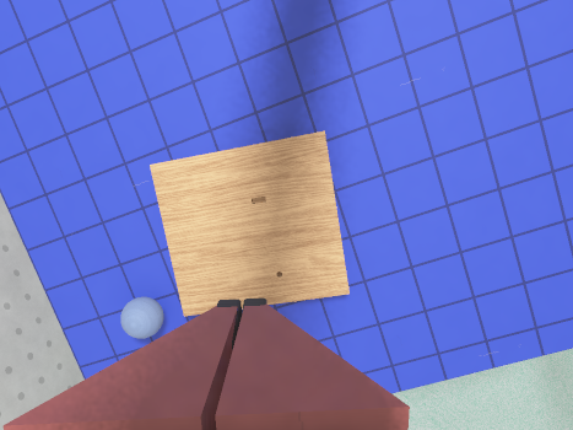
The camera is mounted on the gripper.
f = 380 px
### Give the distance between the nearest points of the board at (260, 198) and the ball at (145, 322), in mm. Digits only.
21

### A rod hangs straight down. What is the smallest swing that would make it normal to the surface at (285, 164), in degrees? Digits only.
0

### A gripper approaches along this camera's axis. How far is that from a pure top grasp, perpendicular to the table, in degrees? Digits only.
8

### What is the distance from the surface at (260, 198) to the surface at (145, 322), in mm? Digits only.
169

